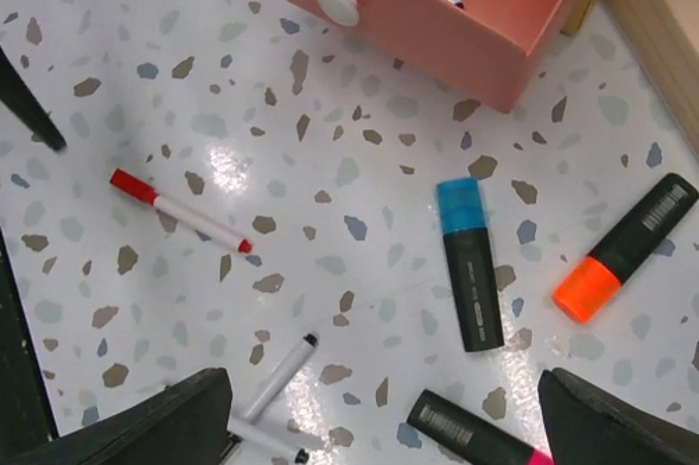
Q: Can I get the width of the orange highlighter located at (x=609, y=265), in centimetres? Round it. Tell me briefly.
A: The orange highlighter located at (x=609, y=265) measures 3 centimetres across.
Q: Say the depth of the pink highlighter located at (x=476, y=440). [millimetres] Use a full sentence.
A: The pink highlighter located at (x=476, y=440) appears at a camera distance of 319 millimetres.
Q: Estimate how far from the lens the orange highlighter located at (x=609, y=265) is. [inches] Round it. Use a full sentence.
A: From the viewpoint of this photo, the orange highlighter located at (x=609, y=265) is 13 inches away.
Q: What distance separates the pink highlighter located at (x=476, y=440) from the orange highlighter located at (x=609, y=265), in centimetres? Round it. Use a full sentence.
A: Measured point to point, the pink highlighter located at (x=476, y=440) and the orange highlighter located at (x=609, y=265) are 13 centimetres apart.
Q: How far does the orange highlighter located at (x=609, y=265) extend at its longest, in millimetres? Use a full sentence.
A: At full length, the orange highlighter located at (x=609, y=265) measures close to 106 millimetres.
